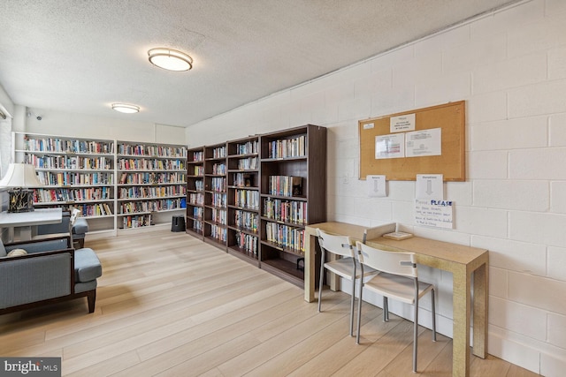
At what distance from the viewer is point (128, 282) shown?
306 cm

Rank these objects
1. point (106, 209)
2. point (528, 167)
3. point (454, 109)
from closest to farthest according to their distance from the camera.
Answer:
point (528, 167) → point (454, 109) → point (106, 209)

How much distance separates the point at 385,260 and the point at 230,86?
299 centimetres

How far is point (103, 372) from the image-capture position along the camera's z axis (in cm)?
168

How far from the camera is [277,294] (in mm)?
2807

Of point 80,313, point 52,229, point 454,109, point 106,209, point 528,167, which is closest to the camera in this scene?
point 528,167

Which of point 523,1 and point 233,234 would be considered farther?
point 233,234

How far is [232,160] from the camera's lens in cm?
433

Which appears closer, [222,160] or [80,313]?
[80,313]

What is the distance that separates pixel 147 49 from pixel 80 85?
69.7 inches

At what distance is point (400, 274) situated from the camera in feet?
5.71

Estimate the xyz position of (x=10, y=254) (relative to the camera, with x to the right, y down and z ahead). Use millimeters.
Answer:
(-2441, 594, 2256)

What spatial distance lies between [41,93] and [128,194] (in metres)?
2.41

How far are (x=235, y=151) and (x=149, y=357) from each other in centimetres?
314

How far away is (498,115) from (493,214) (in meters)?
0.72

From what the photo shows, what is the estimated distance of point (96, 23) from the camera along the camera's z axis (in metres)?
2.05

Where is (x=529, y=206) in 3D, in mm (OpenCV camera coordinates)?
(1680, 121, 1720)

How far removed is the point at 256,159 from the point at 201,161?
2.08m

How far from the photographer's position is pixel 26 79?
3.29 meters

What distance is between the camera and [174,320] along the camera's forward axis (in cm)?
229

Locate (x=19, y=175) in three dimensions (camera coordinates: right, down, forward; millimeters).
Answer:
(-3233, -162, 3088)

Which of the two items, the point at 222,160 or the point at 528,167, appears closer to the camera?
the point at 528,167

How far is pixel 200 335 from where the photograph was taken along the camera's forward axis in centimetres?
209
